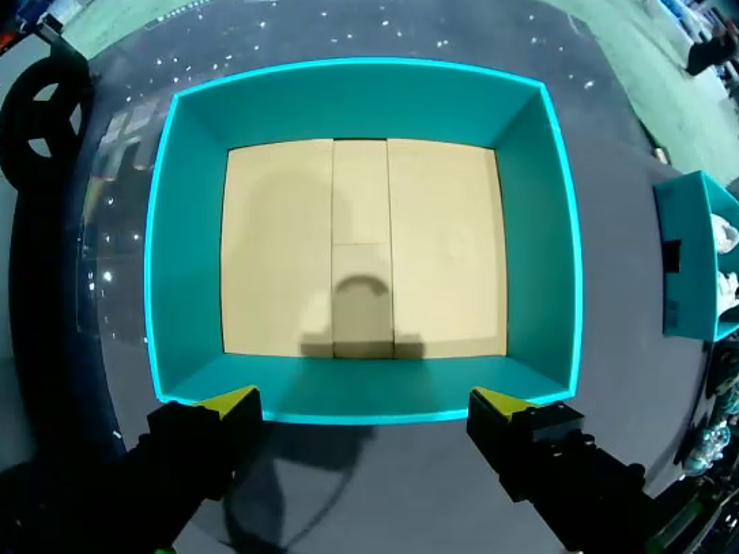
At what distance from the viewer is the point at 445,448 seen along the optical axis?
0.325m

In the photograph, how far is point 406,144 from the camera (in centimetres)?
33.1

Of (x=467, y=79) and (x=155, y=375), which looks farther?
(x=467, y=79)

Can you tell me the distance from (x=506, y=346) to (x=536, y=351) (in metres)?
0.070

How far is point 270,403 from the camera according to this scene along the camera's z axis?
202mm

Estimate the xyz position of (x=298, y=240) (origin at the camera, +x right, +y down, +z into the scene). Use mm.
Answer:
(-83, -43, 329)

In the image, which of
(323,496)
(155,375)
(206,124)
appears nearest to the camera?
(155,375)

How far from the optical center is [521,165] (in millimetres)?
271

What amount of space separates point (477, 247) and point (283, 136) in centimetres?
27.3

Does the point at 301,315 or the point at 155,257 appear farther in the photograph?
the point at 301,315

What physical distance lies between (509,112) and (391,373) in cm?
30.8

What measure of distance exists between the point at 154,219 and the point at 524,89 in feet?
1.200

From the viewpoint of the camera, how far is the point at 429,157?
331mm

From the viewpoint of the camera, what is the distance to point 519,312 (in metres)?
0.299

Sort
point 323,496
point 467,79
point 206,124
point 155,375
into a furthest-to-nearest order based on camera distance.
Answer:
point 323,496 > point 206,124 > point 467,79 > point 155,375

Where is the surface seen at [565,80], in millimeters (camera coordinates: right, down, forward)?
(348, -362, 338)

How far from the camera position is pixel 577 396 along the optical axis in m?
0.327

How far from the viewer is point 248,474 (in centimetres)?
32.2

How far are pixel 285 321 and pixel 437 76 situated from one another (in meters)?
0.307

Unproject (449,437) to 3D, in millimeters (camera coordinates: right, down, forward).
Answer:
(105, 210, 326)

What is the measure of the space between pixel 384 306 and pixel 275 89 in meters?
0.262

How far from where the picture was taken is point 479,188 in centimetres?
33.1

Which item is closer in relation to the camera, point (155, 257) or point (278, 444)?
point (155, 257)
